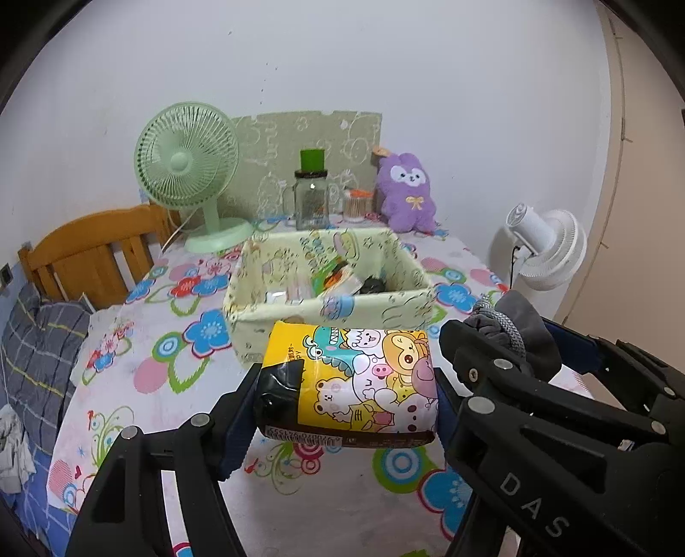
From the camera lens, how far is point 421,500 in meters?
0.166

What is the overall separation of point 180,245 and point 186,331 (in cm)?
33.9

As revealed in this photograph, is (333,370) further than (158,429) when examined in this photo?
No

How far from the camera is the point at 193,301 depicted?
37.2 centimetres

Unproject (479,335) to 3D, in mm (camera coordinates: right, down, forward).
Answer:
(54, 14, 96)

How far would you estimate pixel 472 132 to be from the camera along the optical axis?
1.935 ft

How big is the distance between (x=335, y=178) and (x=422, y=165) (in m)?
0.247

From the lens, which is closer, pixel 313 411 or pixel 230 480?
pixel 313 411

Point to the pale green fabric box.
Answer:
(326, 295)

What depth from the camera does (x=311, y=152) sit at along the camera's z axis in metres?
0.481

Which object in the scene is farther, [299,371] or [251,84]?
[251,84]

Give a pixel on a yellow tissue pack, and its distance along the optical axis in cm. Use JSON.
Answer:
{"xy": [355, 381], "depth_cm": 9.9}

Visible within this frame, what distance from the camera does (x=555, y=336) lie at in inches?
4.36

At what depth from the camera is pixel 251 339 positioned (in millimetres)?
223

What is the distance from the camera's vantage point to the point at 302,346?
106 millimetres

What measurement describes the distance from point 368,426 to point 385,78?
729 mm

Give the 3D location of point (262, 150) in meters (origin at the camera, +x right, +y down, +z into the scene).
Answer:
(-0.209, -0.375, 0.564)

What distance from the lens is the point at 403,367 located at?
0.336 feet

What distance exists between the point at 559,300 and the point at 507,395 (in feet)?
4.837
